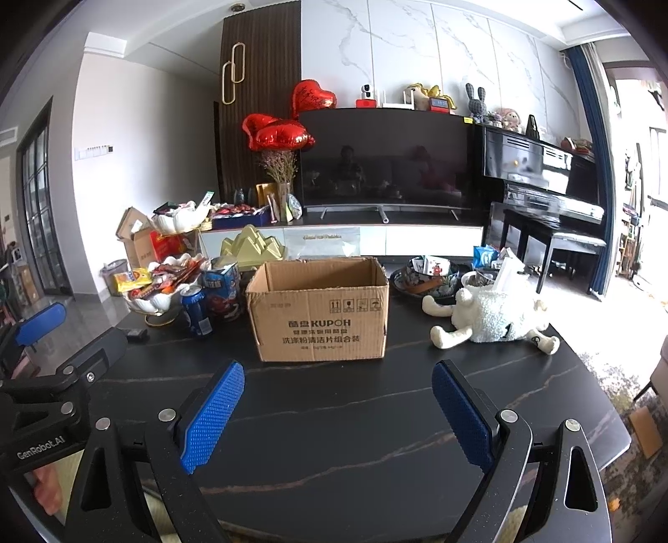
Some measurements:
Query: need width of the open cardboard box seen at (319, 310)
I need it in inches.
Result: That'd be about 9.1 inches.
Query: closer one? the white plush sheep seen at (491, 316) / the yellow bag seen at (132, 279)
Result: The white plush sheep is closest.
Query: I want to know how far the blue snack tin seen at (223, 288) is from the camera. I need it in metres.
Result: Somewhere near 0.558 metres.
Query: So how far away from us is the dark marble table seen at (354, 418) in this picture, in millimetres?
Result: Estimated at 355 millimetres.
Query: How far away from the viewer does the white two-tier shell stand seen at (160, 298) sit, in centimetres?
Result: Somewhere near 48.8 centimetres.
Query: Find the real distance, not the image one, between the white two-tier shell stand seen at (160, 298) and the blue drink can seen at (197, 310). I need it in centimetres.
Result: The distance is about 10.4 centimetres.
